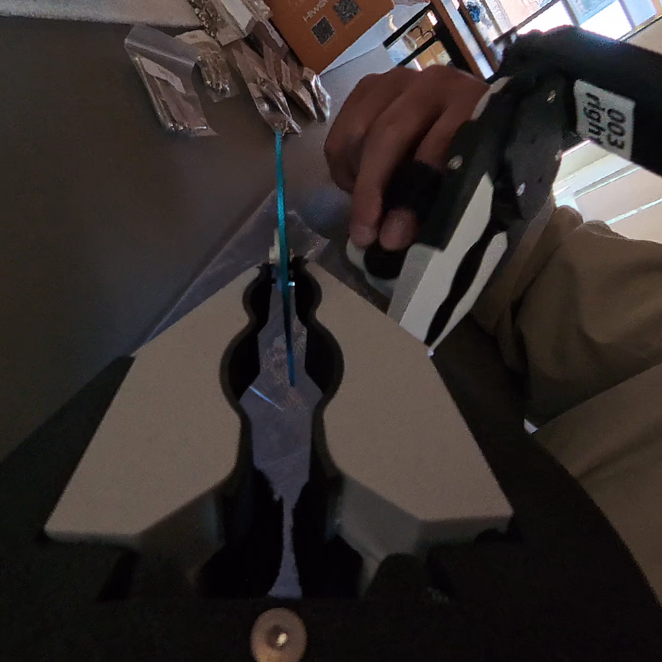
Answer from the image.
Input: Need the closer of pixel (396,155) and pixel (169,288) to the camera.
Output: Pixel (169,288).
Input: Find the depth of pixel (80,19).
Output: 20.3 cm.
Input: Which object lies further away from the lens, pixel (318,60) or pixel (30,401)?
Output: Pixel (318,60).
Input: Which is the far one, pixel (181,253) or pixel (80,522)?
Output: Pixel (181,253).
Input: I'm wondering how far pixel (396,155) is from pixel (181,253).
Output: 11.2 cm.
